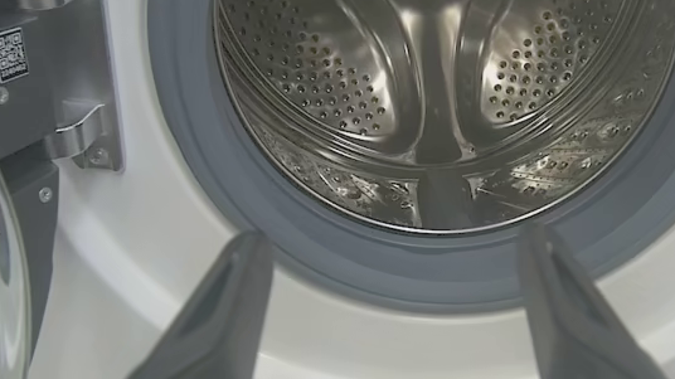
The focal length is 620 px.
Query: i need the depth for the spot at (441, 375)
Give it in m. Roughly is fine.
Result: 0.45
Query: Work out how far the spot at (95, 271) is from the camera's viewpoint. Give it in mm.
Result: 389
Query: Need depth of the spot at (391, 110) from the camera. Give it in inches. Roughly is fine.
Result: 29
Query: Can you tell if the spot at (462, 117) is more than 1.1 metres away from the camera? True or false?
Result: False
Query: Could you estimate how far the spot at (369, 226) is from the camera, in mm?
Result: 455
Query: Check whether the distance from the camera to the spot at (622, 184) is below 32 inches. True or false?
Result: True
